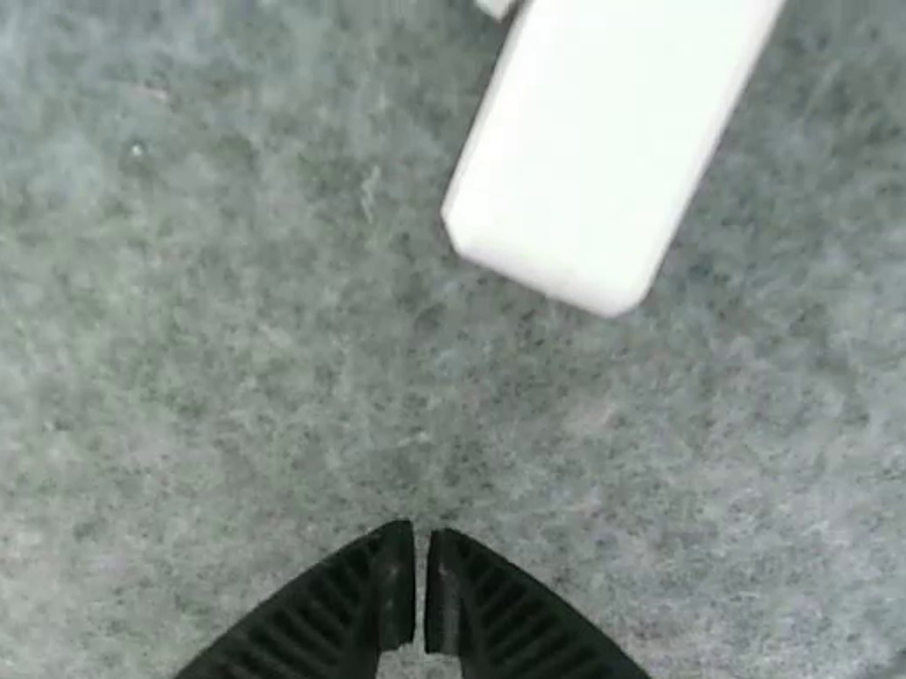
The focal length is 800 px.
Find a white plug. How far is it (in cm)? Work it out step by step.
Location: (613, 95)
Endpoints: (495, 72), (706, 165)
Apparent span = sqrt((706 - 495)^2 + (165 - 72)^2) = 231 px
Actual span ≈ 2.1 cm
Depth = focal length * actual span / apparent span = 800 * 2.1 / 231 = 7.3 cm
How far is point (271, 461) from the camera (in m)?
0.120
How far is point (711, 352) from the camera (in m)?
0.114
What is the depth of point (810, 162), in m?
0.104
